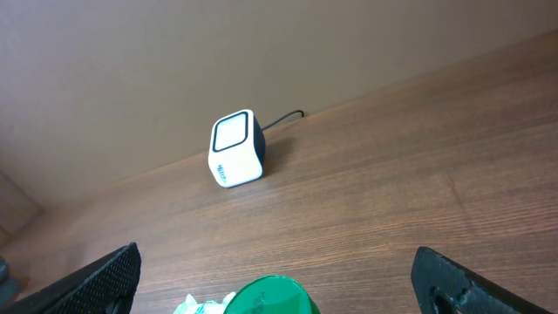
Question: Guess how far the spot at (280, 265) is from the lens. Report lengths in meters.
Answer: ~0.313 meters.

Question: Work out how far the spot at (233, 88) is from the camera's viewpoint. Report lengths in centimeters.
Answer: ~61.4 centimeters.

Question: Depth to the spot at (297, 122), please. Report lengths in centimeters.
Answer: ~61.1 centimeters.

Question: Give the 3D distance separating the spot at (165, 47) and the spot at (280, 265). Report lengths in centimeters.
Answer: ~49.9 centimeters.

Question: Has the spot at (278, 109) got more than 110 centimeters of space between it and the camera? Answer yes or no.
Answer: No.

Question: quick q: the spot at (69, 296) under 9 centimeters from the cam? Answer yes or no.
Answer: Yes.

